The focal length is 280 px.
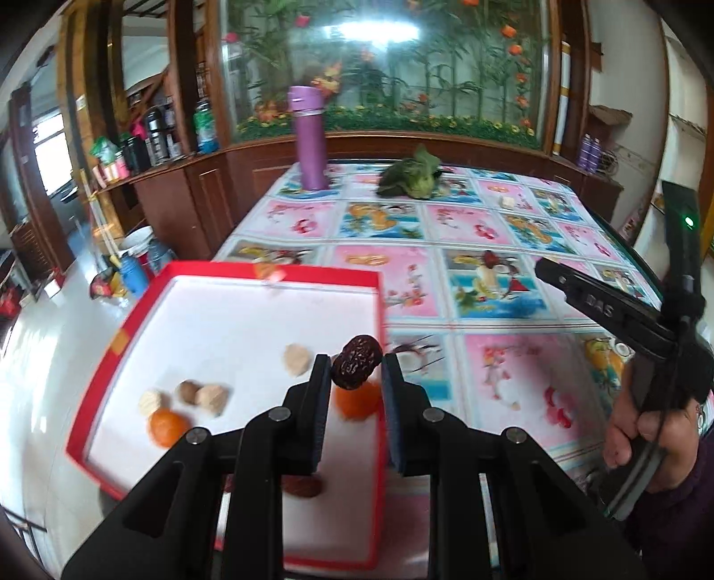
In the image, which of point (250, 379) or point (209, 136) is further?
point (209, 136)

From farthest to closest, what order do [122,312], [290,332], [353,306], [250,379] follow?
[122,312], [353,306], [290,332], [250,379]

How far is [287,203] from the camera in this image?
1.597 feet

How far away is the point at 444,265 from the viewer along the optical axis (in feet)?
1.095

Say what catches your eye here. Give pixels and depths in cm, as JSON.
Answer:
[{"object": "red-rimmed white tray", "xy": [134, 312], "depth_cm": 22.5}, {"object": "wrinkled dark red date", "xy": [356, 362], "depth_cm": 11.4}]

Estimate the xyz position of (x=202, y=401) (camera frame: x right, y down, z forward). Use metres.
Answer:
(-0.112, 0.080, 0.171)

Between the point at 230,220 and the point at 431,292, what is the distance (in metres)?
1.470

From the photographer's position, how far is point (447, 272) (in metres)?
0.324

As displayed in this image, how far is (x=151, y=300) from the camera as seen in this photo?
0.252m

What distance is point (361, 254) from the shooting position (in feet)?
1.167

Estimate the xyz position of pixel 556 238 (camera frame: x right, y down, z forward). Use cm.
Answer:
(37.2, -10.3, 39.8)

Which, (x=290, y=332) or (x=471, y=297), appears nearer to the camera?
(x=290, y=332)

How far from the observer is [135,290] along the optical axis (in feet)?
4.105

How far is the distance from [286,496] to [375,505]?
0.193 feet

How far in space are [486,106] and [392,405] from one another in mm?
1593

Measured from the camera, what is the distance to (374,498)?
144mm

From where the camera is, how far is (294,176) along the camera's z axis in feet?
1.911

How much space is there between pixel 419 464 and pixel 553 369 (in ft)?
0.759
